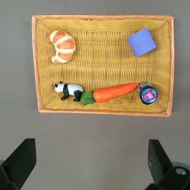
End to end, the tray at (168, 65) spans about 39.8 cm.
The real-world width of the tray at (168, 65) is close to 27.8 cm.
